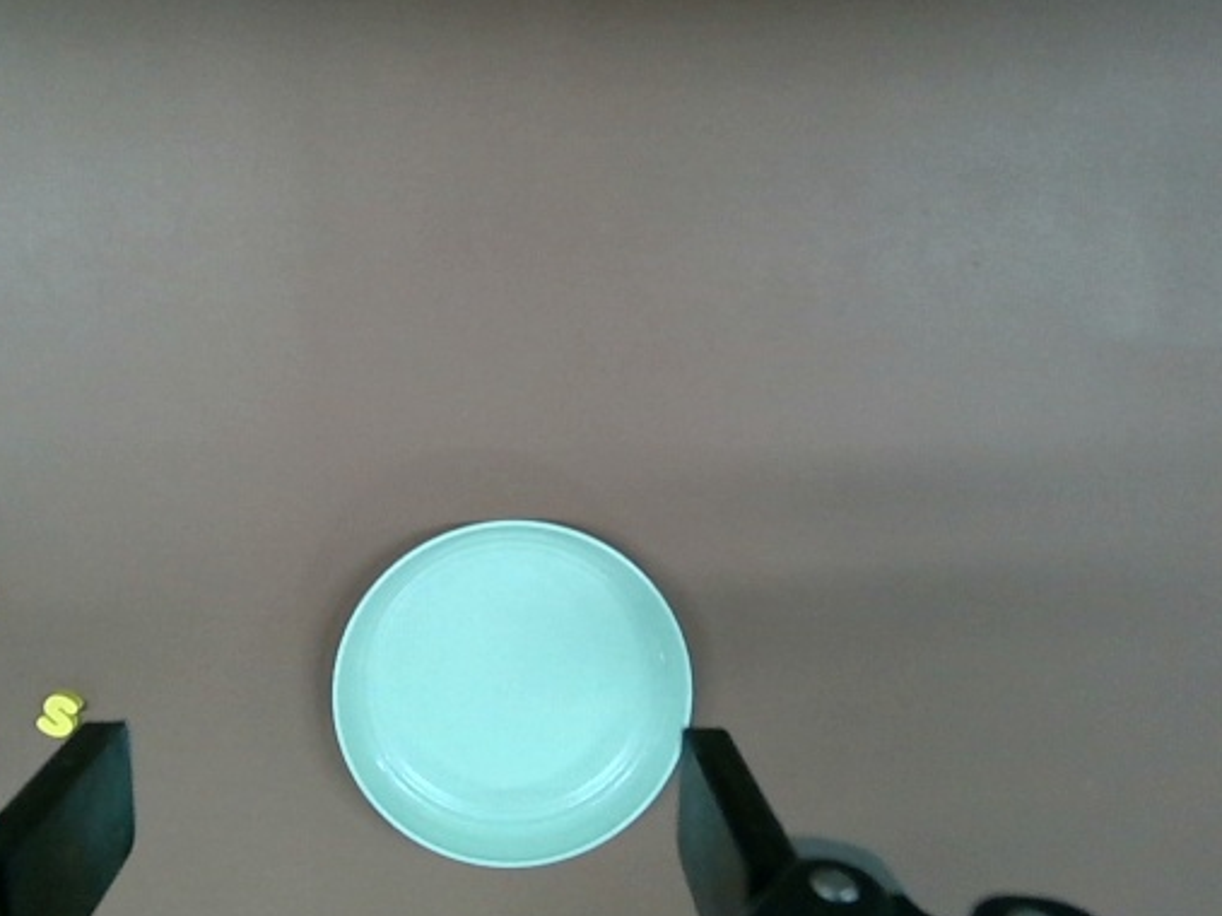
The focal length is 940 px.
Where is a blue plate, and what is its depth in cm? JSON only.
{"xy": [509, 695], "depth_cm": 53.5}
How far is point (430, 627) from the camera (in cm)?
53.0
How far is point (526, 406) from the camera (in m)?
0.526
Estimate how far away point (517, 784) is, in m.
0.539
